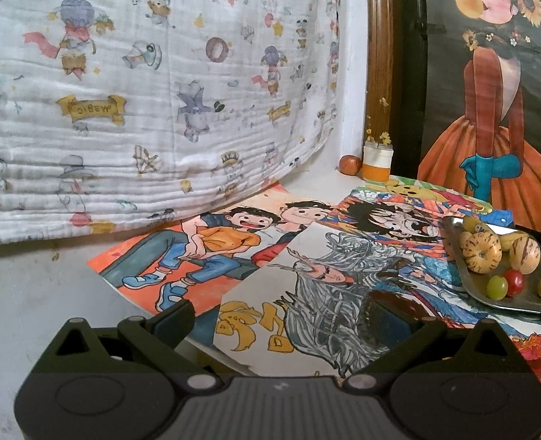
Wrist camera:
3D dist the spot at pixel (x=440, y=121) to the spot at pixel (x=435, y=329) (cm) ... 98
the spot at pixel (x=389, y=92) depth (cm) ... 69
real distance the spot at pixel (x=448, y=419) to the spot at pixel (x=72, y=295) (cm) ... 27
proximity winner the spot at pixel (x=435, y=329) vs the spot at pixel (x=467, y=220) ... spot at pixel (x=435, y=329)
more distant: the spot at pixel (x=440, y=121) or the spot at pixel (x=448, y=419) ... spot at pixel (x=440, y=121)
